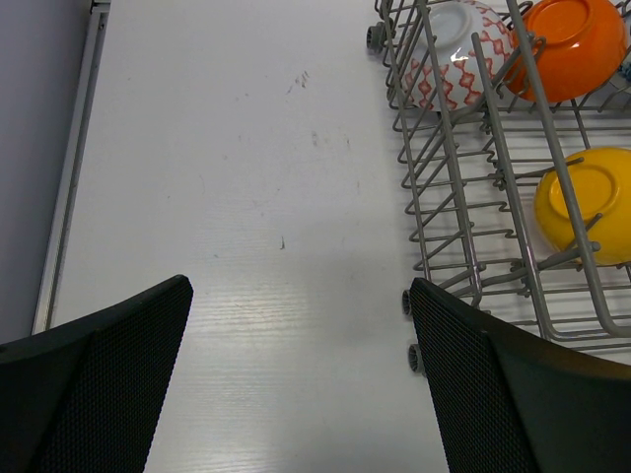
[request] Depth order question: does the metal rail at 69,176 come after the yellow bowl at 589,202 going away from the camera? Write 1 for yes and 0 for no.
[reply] 1
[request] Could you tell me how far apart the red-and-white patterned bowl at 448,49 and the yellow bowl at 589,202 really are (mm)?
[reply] 186 mm.
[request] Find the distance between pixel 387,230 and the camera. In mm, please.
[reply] 420 mm.
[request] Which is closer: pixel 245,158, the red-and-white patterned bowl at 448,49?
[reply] The red-and-white patterned bowl at 448,49.
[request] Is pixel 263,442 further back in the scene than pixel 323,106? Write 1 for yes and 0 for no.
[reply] 0
